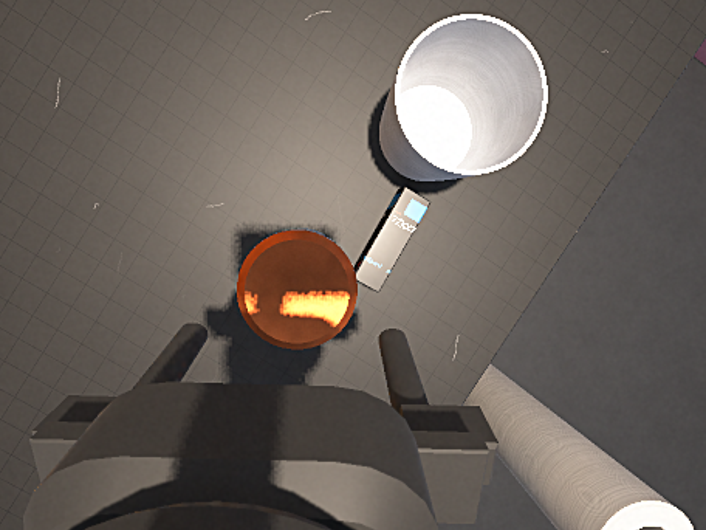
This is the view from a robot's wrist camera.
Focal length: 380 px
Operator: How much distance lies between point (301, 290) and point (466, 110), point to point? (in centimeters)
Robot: ~21.3 cm
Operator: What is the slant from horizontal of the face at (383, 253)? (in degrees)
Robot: ~0 degrees
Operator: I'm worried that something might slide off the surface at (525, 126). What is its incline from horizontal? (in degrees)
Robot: ~87 degrees
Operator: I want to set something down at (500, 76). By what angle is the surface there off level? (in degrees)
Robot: ~86 degrees
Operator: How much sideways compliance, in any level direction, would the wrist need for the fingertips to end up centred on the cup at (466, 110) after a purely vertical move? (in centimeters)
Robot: ~14.7 cm
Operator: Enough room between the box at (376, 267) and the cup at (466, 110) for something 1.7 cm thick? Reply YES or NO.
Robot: NO
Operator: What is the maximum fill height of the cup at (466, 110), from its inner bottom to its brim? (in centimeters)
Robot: ~8.2 cm
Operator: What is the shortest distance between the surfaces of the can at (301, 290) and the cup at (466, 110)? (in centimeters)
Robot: ~6.8 cm
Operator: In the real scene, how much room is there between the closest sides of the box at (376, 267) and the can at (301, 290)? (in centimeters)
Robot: ~1.0 cm
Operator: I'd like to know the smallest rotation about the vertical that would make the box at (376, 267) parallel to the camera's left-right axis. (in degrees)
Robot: ~60 degrees
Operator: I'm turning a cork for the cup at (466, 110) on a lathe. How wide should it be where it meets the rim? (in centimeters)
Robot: ~8.1 cm
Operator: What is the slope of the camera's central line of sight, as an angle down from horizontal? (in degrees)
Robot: ~82 degrees
